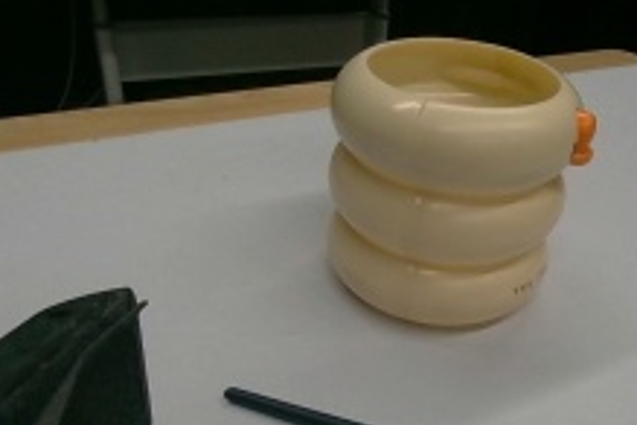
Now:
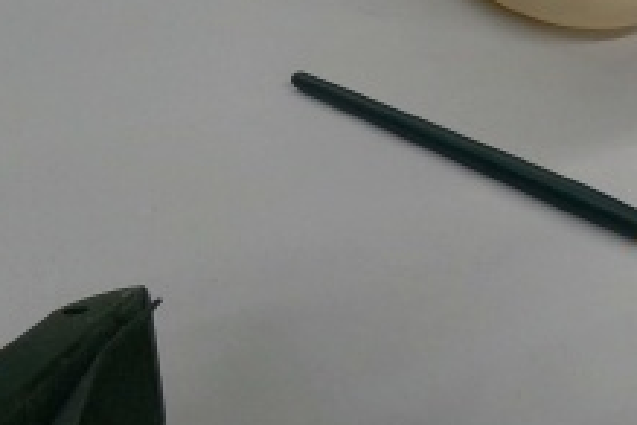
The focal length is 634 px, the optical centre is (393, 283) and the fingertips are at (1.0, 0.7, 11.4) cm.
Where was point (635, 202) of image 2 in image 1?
out of view
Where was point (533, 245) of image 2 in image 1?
out of view
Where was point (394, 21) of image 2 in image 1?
[307, 337]
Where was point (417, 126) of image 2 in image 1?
[328, 422]
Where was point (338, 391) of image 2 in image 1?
out of view
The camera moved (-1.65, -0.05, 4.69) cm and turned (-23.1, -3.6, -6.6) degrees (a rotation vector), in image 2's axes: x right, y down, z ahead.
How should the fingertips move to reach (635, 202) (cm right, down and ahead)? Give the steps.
Match in image 1: out of view, so can't triangulate
Depth by eye ≈ 18.5 cm
Right of the camera = (x - centre x) * depth / focal length = (635 - 393) * 18.5 / 634 = 7.1 cm
Down from the camera = (y - centre y) * depth / focal length = (202 - 283) * 18.5 / 634 = -2.4 cm
Offset = (right, down, depth) - fingertips = (7.1, -2.4, 18.5) - (1.0, 0.7, 11.4) = (6.1, -3.1, 7.1) cm
Between the fingers? no
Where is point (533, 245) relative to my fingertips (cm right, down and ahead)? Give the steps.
Match in image 1: out of view, so can't triangulate
Depth by eye ≈ 17.2 cm
Right of the camera = (x - centre x) * depth / focal length = (533 - 393) * 17.2 / 634 = 3.8 cm
Down from the camera = (y - centre y) * depth / focal length = (245 - 283) * 17.2 / 634 = -1.0 cm
Offset = (right, down, depth) - fingertips = (3.8, -1.0, 17.2) - (1.0, 0.7, 11.4) = (2.8, -1.7, 5.8) cm
Between the fingers? no
